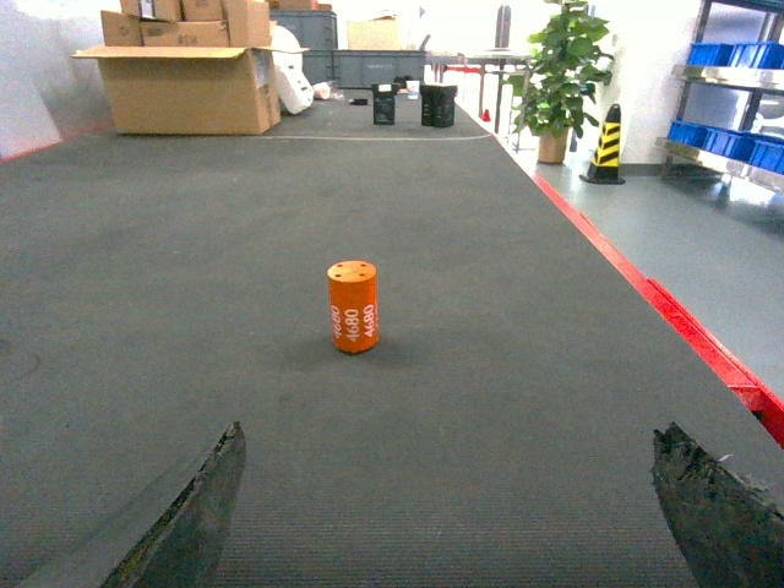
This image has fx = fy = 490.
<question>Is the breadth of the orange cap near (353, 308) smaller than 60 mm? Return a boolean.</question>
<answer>true</answer>
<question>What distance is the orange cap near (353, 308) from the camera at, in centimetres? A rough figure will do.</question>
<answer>44 cm</answer>
